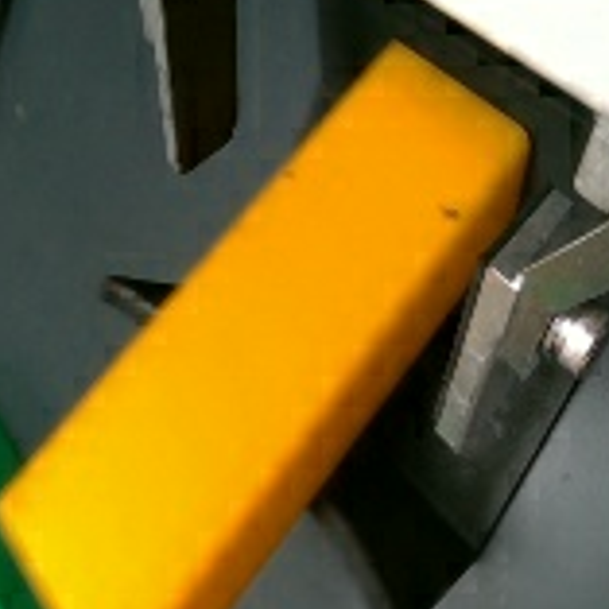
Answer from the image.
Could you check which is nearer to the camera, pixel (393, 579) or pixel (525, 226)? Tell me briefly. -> Pretty sure it's pixel (525, 226).
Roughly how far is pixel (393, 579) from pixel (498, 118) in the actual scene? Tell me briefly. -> About 9.9 cm apart.
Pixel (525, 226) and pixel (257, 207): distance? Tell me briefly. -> About 8.0 cm.
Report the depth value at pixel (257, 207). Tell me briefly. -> I'd say 17.2 cm.
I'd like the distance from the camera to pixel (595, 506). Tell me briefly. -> The camera is 18.7 cm from pixel (595, 506).
